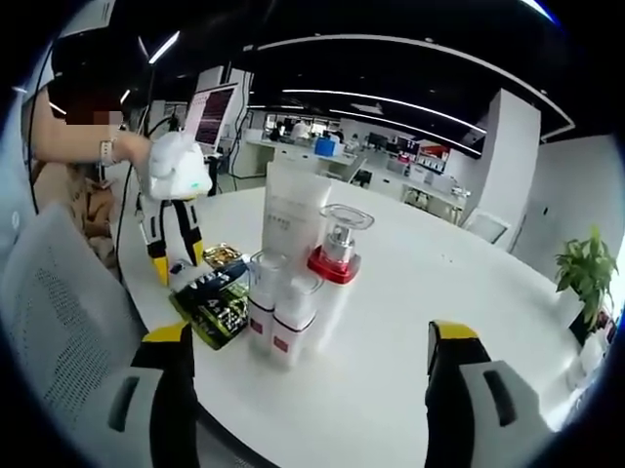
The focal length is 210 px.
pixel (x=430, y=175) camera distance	2.577 m.
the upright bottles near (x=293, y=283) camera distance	0.141 m.
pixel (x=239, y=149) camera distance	3.316 m.
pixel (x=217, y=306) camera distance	0.231 m.
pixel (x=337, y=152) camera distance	3.070 m.
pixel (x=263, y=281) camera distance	0.151 m.
